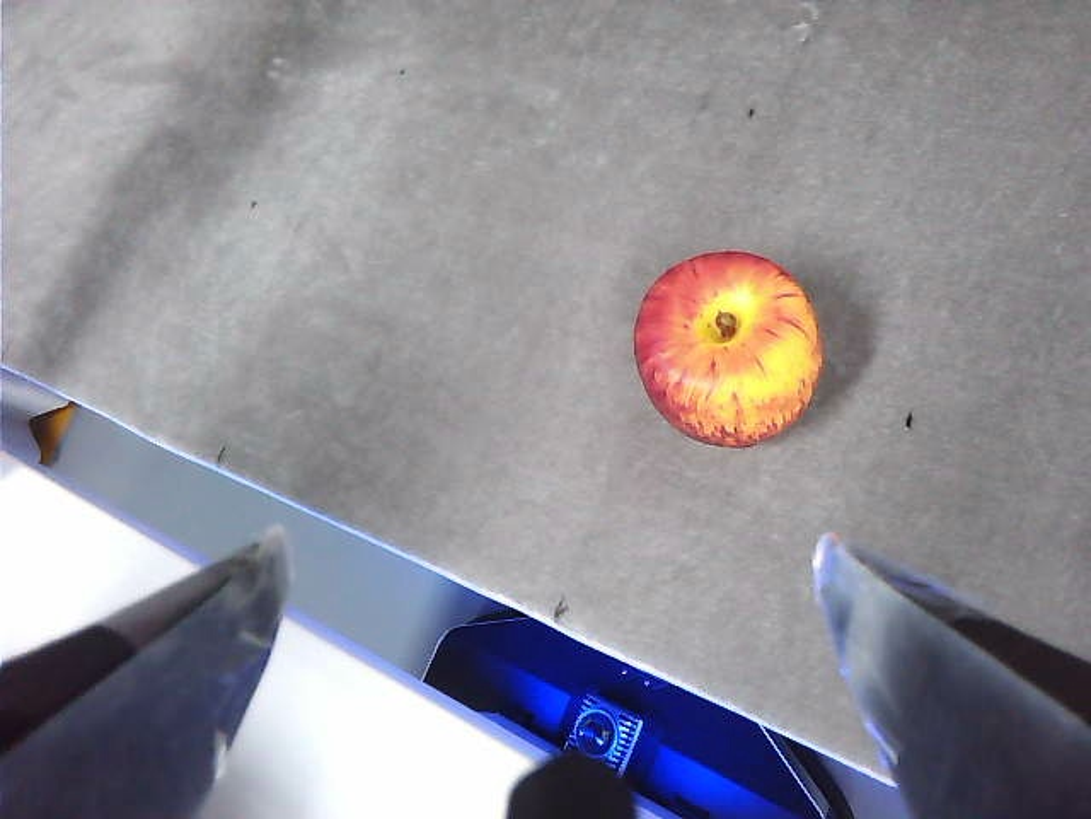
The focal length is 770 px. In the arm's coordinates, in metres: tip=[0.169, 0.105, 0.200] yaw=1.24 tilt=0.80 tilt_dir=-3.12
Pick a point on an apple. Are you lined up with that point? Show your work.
Apple: at (730, 345)
Going straight down, the gripper lands at: (721, 643)
Error right in the picture ≈ 0.020 m
Error up in the picture ≈ 0.097 m
Picture right, in the arm's axes = (cos(yaw), sin(yaw)) = (cos(1.24), sin(1.24)) = (0.325, 0.946)
Picture up, in the arm's axes = (-sin(yaw), cos(yaw)) = (-0.946, 0.325)
Move = error right × picture right + error up × picture up = 0.020 × (0.325, 0.946) + 0.097 × (-0.946, 0.325) = (-0.085, 0.050) m
New position = tip + move = (0.169, 0.105) + (-0.085, 0.050) = (0.084, 0.155) m
Length of the move = √((-0.085)² + 0.050²) = 0.099 m
Lined up (within 0.02 m)? 0.099 ≥ 0.02, so no
